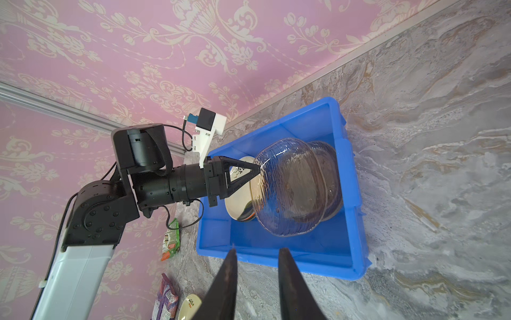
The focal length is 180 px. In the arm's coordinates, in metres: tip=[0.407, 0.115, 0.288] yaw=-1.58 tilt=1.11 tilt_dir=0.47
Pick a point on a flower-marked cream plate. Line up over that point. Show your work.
Flower-marked cream plate: at (194, 299)
Where the gripper would land: (254, 258)
Gap right in the image ≈ 0.005 m (measured in the arm's xy plane; from this camera angle, the point appears left of the landing spot)
Gap up in the image ≈ -0.011 m
Image right, in the arm's axes = (cos(yaw), sin(yaw)) = (cos(-1.58), sin(-1.58)) = (-0.009, -1.000)
Image up, in the arm's axes = (-sin(yaw), cos(yaw)) = (1.000, -0.009)
Move = gap right × image right + gap up × image up = 0.005 × (-0.009, -1.000) + (-0.011) × (1.000, -0.009) = (-0.011, -0.005) m
Goal = tip + move = (0.407, 0.115) + (-0.011, -0.005) = (0.396, 0.110) m
Distance to move = √((-0.011)² + (-0.005)²) = 0.012 m
Already lined up (within 0.02 m)? 0.012 < 0.02, so yes
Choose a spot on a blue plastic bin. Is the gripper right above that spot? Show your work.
Blue plastic bin: at (329, 251)
Where the gripper would land: (254, 258)
Gap right in the image ≈ -0.070 m (measured in the arm's xy plane; from this camera angle, the point appears right of the landing spot)
Gap up in the image ≈ -0.001 m
Image right, in the arm's axes = (cos(yaw), sin(yaw)) = (cos(-1.58), sin(-1.58)) = (-0.009, -1.000)
Image up, in the arm's axes = (-sin(yaw), cos(yaw)) = (1.000, -0.009)
Move = gap right × image right + gap up × image up = -0.070 × (-0.009, -1.000) + (-0.001) × (1.000, -0.009) = (0.000, 0.070) m
Goal = tip + move = (0.407, 0.115) + (0.000, 0.070) = (0.407, 0.185) m
Distance to move = √(0.000² + 0.070²) = 0.070 m
Lined up (within 0.02 m)? 0.070 ≥ 0.02, so no
